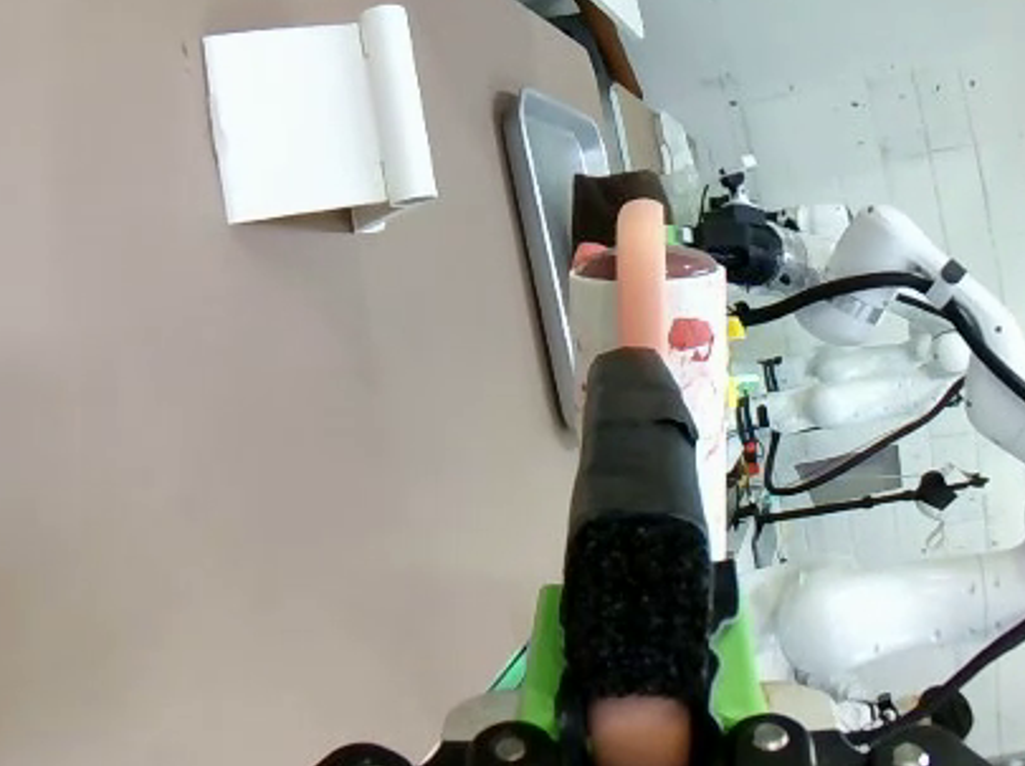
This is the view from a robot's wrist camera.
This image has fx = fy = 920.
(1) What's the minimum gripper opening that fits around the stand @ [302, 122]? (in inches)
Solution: 4.4 inches
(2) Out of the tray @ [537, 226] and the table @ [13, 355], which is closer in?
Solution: the table
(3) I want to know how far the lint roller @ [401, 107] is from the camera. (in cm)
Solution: 46.9 centimeters
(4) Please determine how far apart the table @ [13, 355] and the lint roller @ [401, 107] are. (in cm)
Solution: 24.2 centimeters
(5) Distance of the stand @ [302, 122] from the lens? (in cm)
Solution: 46.1 centimeters
